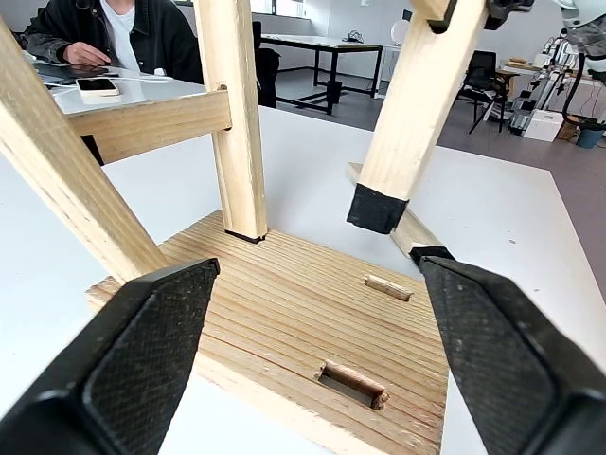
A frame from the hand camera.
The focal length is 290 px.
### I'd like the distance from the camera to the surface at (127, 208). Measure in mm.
146

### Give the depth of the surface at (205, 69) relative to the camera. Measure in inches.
8.0

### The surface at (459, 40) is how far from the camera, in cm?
14.2

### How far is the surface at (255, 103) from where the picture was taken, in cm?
21.7

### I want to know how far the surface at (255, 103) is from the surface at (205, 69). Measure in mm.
39

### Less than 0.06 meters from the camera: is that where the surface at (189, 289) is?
nope

